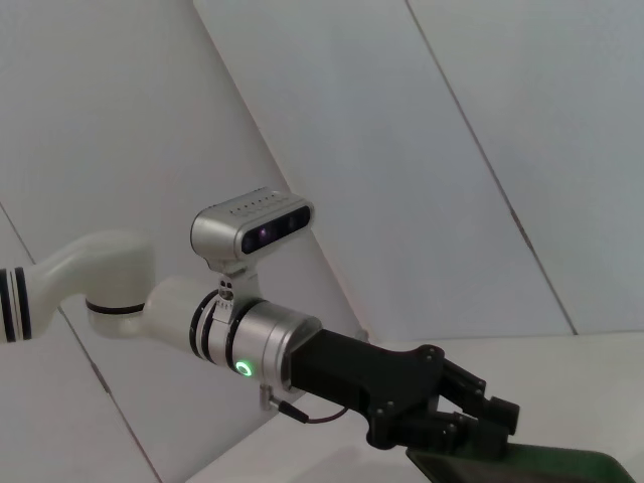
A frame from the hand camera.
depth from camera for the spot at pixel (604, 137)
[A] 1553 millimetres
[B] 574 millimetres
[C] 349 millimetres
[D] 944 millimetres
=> [B] 574 millimetres
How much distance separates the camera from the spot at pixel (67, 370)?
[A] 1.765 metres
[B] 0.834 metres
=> [B] 0.834 metres
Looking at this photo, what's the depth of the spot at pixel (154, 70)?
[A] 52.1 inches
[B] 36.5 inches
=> [B] 36.5 inches
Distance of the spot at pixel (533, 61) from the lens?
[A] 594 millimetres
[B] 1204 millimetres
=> [A] 594 millimetres
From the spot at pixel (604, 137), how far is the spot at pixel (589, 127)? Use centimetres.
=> 1.7 centimetres
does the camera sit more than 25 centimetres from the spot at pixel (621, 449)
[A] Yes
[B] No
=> [A] Yes
